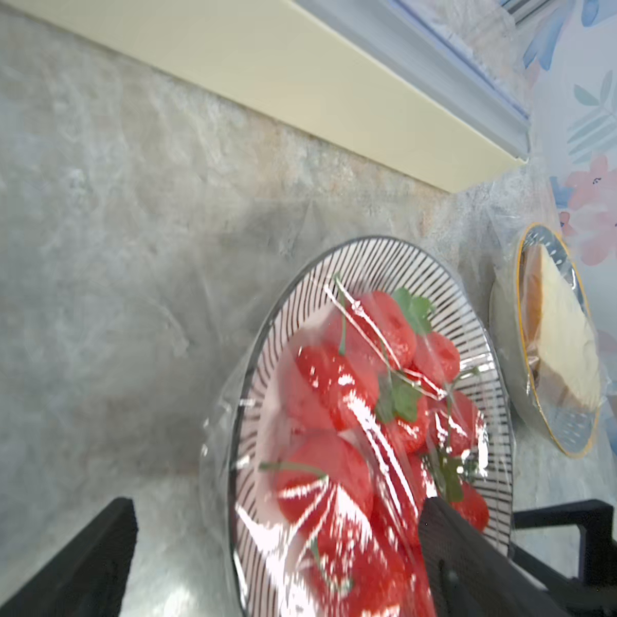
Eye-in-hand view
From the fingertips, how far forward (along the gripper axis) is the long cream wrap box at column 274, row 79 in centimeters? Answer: The forward distance from the fingertips along the gripper's axis to the long cream wrap box at column 274, row 79 is 12.9cm.
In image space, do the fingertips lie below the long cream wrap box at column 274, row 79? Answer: Yes.
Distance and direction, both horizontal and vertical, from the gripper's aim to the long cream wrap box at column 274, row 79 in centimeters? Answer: To point right at the long cream wrap box at column 274, row 79, I need to shift 0.3cm to the left and 10.7cm up.
